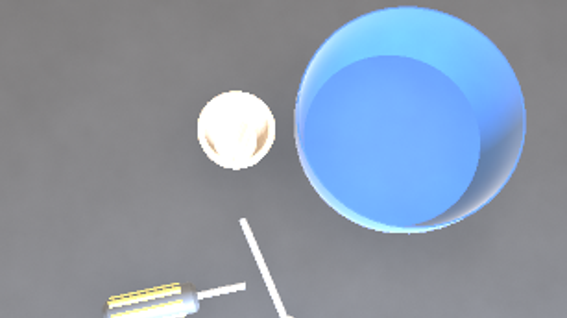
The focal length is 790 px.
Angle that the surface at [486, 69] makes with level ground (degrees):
84
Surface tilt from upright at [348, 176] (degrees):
90
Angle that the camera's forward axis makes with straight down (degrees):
15
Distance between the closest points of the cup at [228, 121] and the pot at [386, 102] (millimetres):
12
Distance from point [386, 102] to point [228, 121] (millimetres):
113
